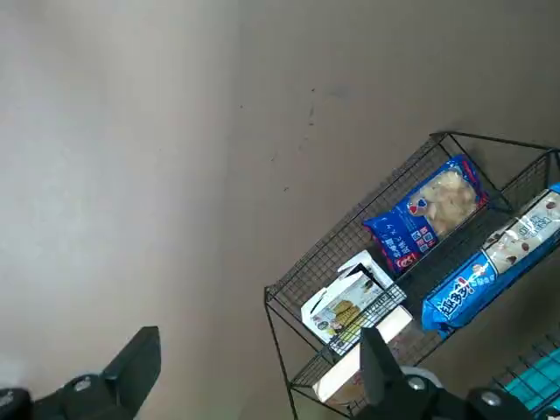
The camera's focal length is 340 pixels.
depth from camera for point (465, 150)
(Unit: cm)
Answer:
57.5cm
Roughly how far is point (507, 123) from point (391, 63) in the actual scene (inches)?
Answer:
8.8in
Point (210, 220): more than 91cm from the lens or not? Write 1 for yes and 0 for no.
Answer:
0
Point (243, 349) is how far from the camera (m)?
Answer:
0.624m
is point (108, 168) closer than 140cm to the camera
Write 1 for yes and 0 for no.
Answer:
1
